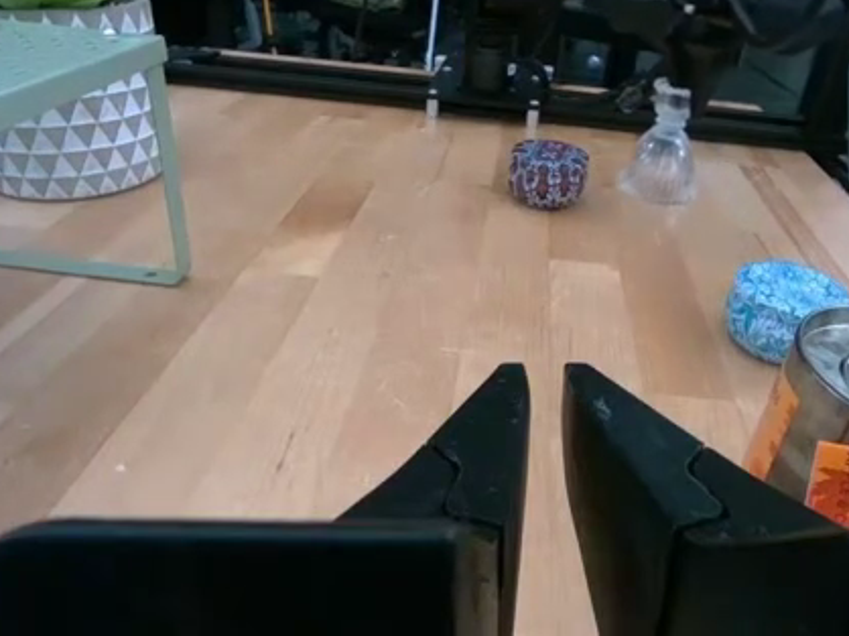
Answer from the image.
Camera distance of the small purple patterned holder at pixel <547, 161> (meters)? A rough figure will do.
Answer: 0.51 m
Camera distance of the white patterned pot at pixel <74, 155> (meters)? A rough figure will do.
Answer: 0.45 m
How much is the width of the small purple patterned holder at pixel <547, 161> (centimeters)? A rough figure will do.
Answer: 6 cm
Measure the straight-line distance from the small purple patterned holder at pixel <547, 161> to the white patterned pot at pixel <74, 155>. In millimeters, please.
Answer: 338 mm
